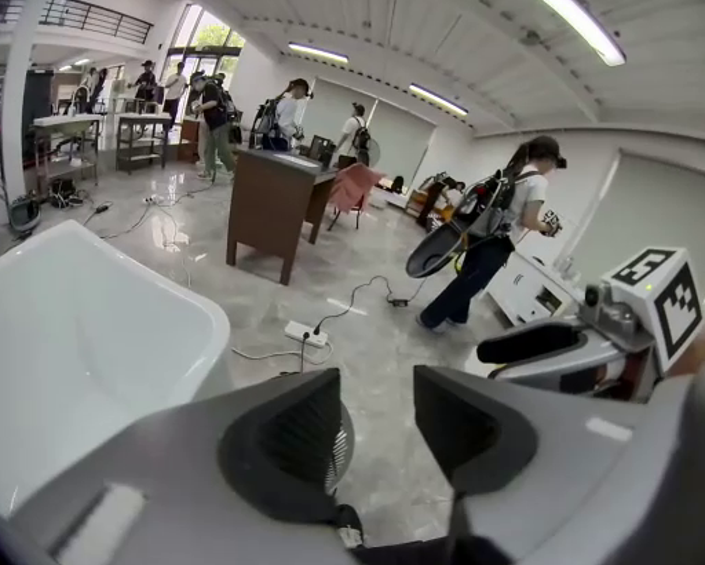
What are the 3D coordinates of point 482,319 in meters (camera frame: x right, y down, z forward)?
(1.330, 0.394, 1.892)

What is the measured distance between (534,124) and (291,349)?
4.43 meters

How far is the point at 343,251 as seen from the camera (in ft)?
6.70

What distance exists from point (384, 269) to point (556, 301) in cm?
165.8

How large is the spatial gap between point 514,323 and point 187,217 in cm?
320.8

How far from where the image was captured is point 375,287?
1.71 m

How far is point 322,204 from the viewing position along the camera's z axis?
1725mm

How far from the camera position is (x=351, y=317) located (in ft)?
4.35

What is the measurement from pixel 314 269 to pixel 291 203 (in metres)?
0.65

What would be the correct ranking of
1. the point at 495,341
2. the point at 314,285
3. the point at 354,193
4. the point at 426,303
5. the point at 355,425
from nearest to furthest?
the point at 495,341, the point at 355,425, the point at 314,285, the point at 426,303, the point at 354,193

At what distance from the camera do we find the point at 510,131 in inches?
105.21

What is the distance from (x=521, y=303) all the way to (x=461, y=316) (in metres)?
0.74

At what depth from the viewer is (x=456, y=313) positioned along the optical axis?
158.3cm

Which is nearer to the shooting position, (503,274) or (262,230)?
(262,230)

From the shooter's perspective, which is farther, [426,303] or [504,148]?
[504,148]

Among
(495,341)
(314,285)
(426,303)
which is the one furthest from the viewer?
(426,303)

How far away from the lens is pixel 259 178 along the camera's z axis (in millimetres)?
997

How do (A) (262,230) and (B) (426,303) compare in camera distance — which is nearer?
(A) (262,230)

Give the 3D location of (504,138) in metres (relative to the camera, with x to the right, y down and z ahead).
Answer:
(2.914, -2.794, 2.871)

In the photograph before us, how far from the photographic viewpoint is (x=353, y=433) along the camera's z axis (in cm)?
52.8

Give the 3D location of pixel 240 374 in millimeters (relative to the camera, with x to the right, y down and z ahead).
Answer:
(-475, 388, 799)

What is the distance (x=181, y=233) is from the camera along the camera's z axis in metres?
1.34

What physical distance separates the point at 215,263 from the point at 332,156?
1.05 meters
